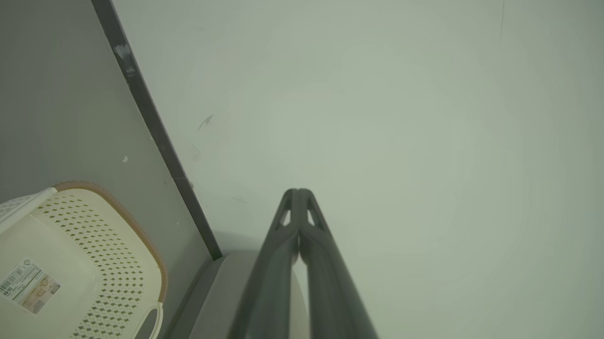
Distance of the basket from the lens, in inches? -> 16.4
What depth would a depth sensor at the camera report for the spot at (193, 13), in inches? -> 18.7
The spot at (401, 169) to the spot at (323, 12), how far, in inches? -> 15.8
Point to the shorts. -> Not in the image.
